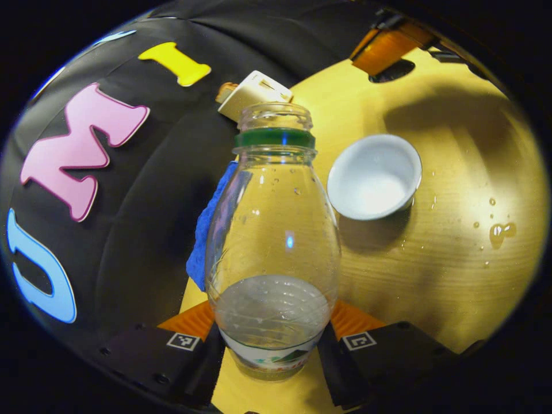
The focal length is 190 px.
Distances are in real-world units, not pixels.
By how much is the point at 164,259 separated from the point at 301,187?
458 millimetres

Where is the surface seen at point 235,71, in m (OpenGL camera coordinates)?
(-0.118, 0.478, -0.411)

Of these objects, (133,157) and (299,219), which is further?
(133,157)

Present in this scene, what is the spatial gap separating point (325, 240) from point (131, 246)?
454mm

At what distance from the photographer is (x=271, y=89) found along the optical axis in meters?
0.41

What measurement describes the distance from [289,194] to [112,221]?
0.45 metres

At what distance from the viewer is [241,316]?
0.07m

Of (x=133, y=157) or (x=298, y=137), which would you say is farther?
(x=133, y=157)

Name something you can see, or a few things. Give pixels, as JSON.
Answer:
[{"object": "open teacup", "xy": [375, 175]}, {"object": "water bottle", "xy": [272, 241]}, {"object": "bench", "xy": [451, 276]}]

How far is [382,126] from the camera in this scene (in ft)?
0.67

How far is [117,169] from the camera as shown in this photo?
0.31 meters

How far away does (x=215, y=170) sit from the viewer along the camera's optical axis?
0.51 metres

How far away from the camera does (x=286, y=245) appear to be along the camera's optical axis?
6.7 centimetres

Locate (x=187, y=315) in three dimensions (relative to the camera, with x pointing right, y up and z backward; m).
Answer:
(-0.051, -0.073, -0.081)

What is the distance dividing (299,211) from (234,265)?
0.04 meters

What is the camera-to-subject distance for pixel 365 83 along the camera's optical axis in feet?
0.80

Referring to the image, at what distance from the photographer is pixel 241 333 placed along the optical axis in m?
0.07

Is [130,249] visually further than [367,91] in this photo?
Yes
